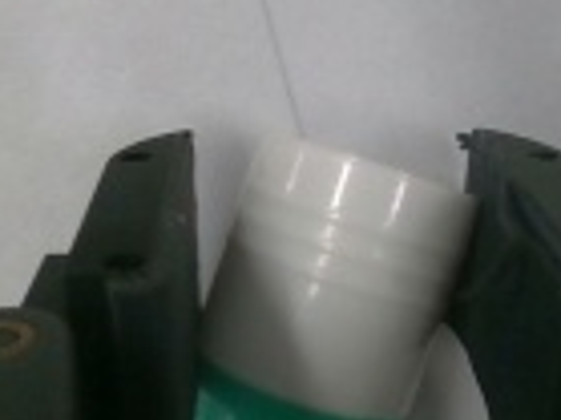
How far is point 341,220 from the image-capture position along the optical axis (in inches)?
3.49

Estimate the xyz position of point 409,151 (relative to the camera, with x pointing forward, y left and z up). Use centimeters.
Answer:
(11.3, -1.6, 0.7)

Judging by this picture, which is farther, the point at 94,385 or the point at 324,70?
the point at 324,70

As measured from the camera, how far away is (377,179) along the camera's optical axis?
89 mm

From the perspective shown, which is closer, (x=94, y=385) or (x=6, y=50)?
(x=94, y=385)

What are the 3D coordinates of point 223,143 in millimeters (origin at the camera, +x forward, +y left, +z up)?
(115, 7, 8)

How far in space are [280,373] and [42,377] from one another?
0.089ft

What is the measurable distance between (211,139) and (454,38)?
3.3cm

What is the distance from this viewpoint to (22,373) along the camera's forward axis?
6.8 centimetres

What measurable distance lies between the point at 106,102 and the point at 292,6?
0.089ft

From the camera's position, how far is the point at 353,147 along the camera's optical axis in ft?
0.373

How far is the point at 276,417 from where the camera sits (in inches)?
3.42

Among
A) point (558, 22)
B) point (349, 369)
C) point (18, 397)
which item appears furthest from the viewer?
point (558, 22)

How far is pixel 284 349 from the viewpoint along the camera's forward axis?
88 mm

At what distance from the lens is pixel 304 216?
0.090 metres

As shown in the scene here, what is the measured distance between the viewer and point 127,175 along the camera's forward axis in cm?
9.4

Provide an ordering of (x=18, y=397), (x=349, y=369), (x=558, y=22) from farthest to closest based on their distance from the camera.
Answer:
(x=558, y=22)
(x=349, y=369)
(x=18, y=397)

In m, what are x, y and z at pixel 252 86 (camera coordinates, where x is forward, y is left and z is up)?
(0.115, 0.004, 0.016)

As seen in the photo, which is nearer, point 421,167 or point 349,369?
point 349,369

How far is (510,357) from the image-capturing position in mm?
86

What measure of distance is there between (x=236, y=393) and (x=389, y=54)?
49 millimetres

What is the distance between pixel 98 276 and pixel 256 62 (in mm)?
49
